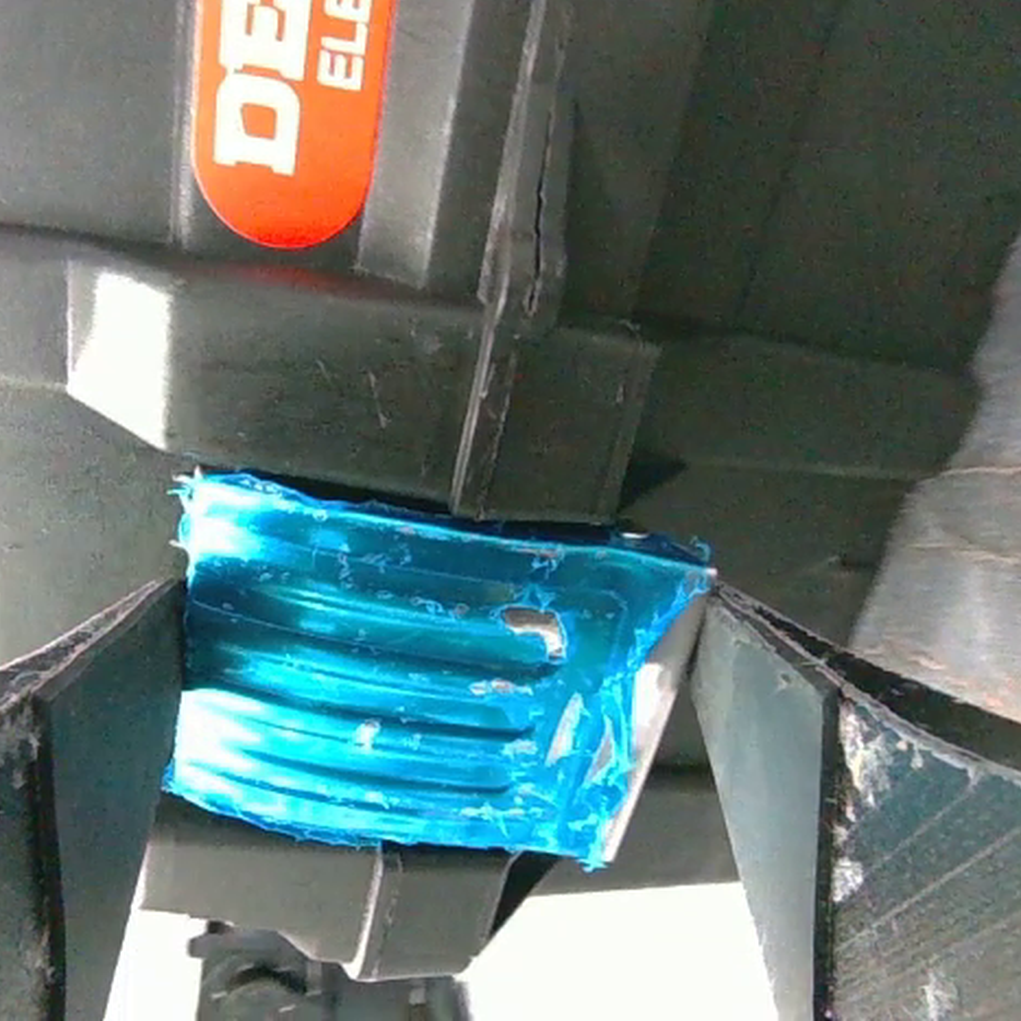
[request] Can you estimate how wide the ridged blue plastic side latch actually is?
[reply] The ridged blue plastic side latch: about 3.2 inches.
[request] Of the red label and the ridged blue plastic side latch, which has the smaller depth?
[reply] That would be the red label.
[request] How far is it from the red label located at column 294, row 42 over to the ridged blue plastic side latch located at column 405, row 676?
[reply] Just about 3.8 inches.
